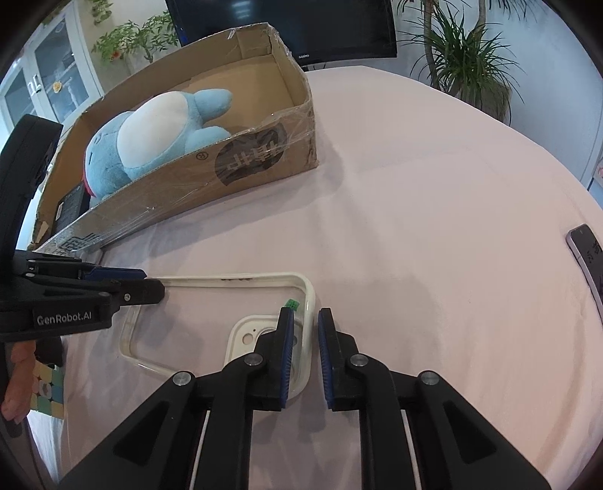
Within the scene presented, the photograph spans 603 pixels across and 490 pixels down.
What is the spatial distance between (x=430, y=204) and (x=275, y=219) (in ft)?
0.430

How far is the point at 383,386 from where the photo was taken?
0.210ft

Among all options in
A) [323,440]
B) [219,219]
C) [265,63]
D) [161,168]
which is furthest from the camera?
[265,63]

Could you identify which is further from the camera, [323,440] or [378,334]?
[378,334]

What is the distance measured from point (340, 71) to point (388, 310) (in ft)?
2.590

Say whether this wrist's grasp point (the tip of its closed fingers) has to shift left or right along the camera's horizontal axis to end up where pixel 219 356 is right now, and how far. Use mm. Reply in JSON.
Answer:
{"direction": "left", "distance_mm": 51}

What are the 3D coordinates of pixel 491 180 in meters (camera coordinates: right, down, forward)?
(0.199, -0.076, 0.173)

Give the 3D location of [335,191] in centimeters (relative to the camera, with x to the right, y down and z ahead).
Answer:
(3.0, -5.4, 19.8)

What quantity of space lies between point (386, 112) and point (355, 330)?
13.15 inches

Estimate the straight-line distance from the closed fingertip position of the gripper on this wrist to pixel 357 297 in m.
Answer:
0.035

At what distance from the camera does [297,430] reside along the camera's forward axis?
0.312 feet

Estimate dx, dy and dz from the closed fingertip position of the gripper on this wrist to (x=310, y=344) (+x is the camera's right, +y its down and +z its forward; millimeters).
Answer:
(4, 13, -10)

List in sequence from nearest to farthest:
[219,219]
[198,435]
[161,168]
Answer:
1. [198,435]
2. [161,168]
3. [219,219]

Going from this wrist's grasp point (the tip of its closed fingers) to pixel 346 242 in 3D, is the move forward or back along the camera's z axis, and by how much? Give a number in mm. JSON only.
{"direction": "forward", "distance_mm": 33}

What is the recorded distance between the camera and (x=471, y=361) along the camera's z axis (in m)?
0.094

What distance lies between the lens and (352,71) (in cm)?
57.3

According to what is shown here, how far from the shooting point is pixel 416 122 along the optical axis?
0.875 feet

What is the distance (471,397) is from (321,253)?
0.137 metres

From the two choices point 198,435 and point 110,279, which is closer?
point 198,435

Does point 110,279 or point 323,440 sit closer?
point 323,440

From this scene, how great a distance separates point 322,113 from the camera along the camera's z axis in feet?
1.063

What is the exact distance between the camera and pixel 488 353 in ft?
0.305

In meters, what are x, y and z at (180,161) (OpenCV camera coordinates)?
(-0.094, -0.072, 0.155)

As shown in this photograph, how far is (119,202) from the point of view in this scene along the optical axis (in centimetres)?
16.7

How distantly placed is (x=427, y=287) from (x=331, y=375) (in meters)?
0.090

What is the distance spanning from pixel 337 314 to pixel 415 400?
74mm

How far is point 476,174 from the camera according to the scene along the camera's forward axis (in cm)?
18.1
